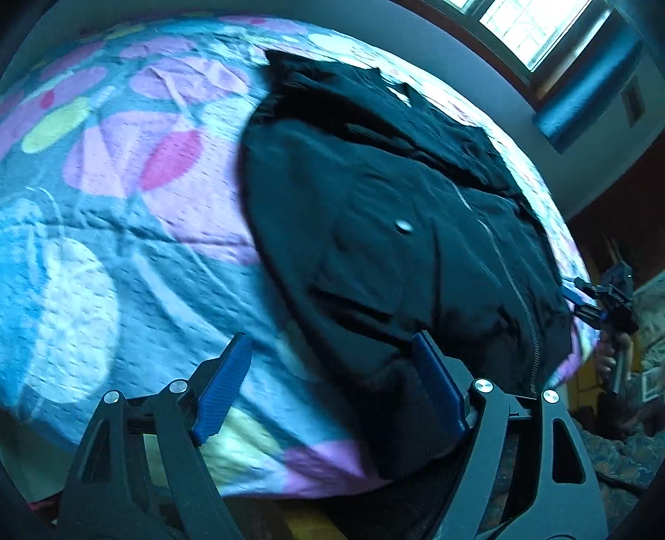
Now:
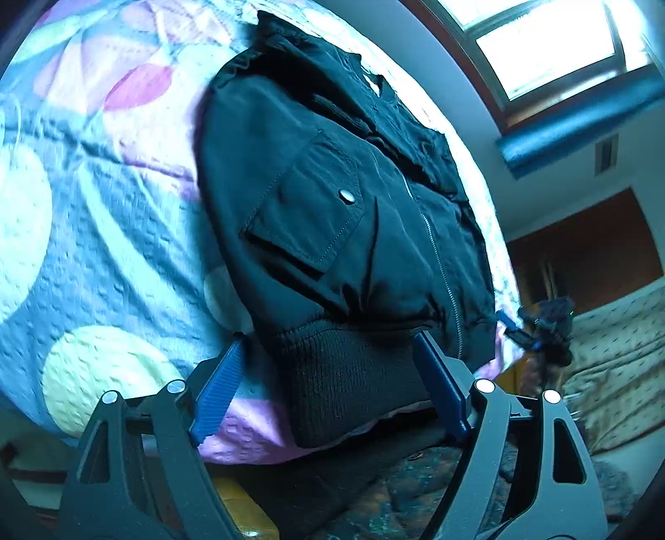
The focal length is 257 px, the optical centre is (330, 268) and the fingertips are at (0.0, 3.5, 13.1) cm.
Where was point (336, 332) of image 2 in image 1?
[412, 370]
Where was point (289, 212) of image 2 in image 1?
[350, 258]
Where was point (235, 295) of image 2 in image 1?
[310, 350]
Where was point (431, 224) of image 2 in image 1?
[492, 231]
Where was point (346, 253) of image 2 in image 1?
[411, 286]
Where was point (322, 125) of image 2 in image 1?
[363, 155]
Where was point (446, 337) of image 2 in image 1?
[521, 347]
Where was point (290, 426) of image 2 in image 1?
[373, 462]
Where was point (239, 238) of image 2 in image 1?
[306, 295]
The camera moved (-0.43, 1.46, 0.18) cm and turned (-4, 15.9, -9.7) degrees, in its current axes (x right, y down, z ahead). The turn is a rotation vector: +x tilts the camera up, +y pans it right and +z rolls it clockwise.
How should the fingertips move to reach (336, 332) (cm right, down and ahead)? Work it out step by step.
Same point in image 1: (412, 370)
Lens distortion: too large to triangulate
Depth: about 13.5 cm
Right of the camera = (x - centre x) * depth / focal length = (336 - 330) * 13.5 / 257 = 0.3 cm
Down from the camera = (y - centre y) * depth / focal length = (332 - 268) * 13.5 / 257 = 3.4 cm
Offset = (right, down, depth) - fingertips = (0.3, 3.4, 13.5) - (0.0, 3.5, 13.1) = (0.3, -0.1, 0.4) cm
If I closed now, would that point be between the fingertips? yes
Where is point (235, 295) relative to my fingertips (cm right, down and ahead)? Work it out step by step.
Same point in image 1: (310, 350)
Lens distortion: small
With the camera's turn undone = (310, 350) rotated by (4, -15.9, 9.7) degrees = (223, 325)
Shift in y = 325 - 295 = 30 px
Pixels from centre = 325 - 268 = 57 px
Depth = (focal length * move down - pixels from centre * move ahead) / shift = (257 * 1.46 - 57 * 0.18) / 30 = (375.22 - 10.26) / 30 = 364.96 / 30 = 12.2 cm
Right of the camera: about -4.8 cm
Down from the camera: about 1.4 cm
Offset = (right, down, depth) - fingertips = (-4.8, 1.4, 12.2) - (0.0, 3.5, 13.1) = (-4.8, -2.1, -0.9) cm
If I closed now, would that point be between the fingertips? no
